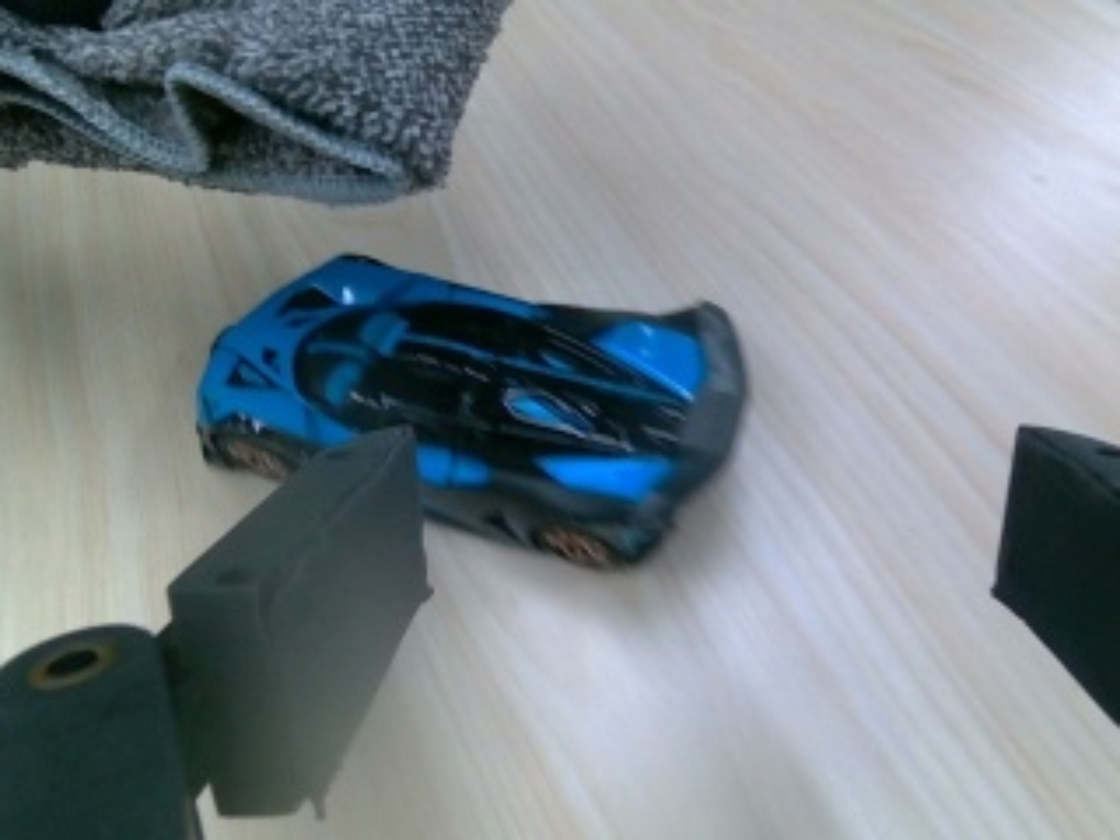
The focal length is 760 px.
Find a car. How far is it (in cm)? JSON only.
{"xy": [568, 404], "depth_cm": 18.9}
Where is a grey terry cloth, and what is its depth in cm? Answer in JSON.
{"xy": [278, 96], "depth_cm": 13.1}
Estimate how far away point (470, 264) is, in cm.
25.7
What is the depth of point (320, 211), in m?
0.274
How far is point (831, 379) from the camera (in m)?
0.228
